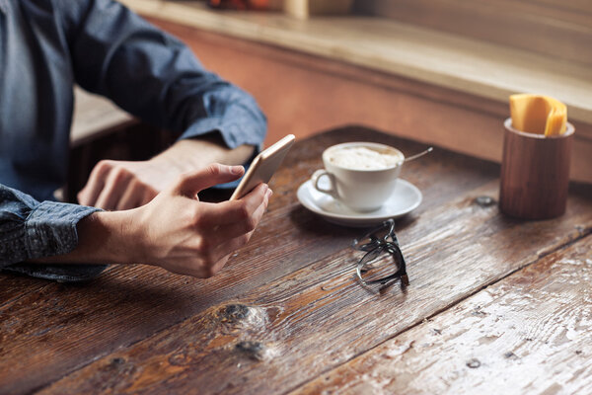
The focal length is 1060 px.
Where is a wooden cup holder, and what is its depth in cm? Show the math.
Position in the image: (535, 173)
Opposite edges: (530, 218), (539, 134)
Size in the image = sqrt((539 - 530)^2 + (218 - 134)^2) = 84 px
Actual size: about 11.0 cm
Depth = focal length * actual size / size in the image = 1060 * 11.0 / 84 = 138.8 cm
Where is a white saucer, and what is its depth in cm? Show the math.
Position in the image: (355, 218)
Opposite edges: (302, 204), (420, 202)
Size in the image = sqrt((420 - 302)^2 + (204 - 202)^2) = 118 px
Actual size: about 15.7 cm
Depth = focal length * actual size / size in the image = 1060 * 15.7 / 118 = 141.0 cm
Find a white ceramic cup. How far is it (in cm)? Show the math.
Position in the image: (359, 179)
Opposite edges: (312, 180), (398, 176)
Size in the image = sqrt((398 - 312)^2 + (180 - 176)^2) = 86 px
Actual size: about 11.1 cm
Depth = focal length * actual size / size in the image = 1060 * 11.1 / 86 = 136.8 cm
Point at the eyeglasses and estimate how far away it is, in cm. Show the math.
Position in the image: (381, 256)
Opposite edges: (378, 226), (383, 284)
Size in the image = sqrt((383 - 378)^2 + (284 - 226)^2) = 58 px
Actual size: about 7.0 cm
Depth = focal length * actual size / size in the image = 1060 * 7.0 / 58 = 127.9 cm
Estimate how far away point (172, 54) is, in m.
1.666
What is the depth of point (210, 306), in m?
1.171
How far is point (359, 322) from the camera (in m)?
1.143
